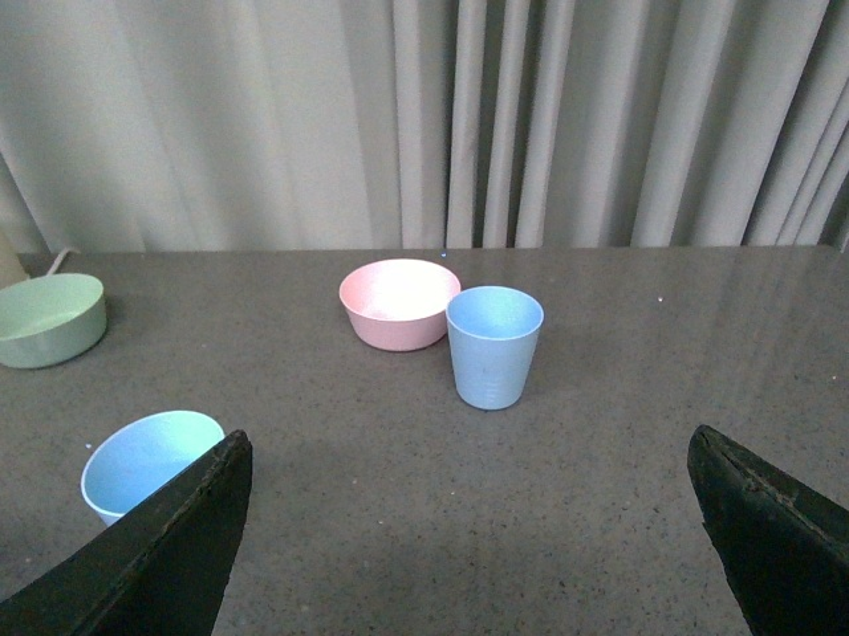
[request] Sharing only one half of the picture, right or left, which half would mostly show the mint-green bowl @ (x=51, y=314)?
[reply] Left
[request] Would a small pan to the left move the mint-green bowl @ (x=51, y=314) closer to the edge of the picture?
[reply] No
